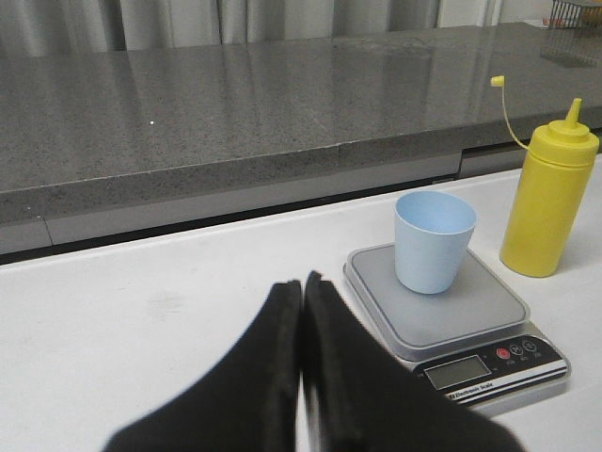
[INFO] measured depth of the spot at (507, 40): 1137 mm
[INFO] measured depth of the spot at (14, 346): 453 mm
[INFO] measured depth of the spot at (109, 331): 469 mm
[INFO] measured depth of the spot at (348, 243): 593 mm
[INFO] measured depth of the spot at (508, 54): 1029 mm
